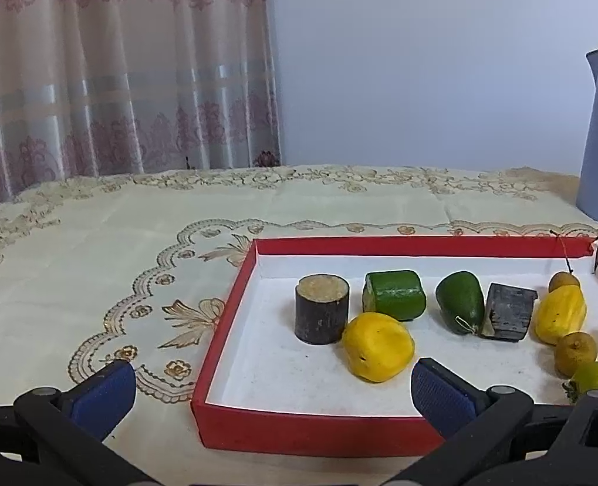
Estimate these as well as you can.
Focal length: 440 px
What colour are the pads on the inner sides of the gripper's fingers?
Dark blue
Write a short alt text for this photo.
A robot gripper faces a shallow box of fruit and cut vegetable pieces on a decorated tablecloth.
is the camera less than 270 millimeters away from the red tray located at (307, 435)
Yes
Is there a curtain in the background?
Yes, at the upper left.
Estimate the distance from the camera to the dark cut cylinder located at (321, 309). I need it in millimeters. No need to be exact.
Approx. 268 millimeters
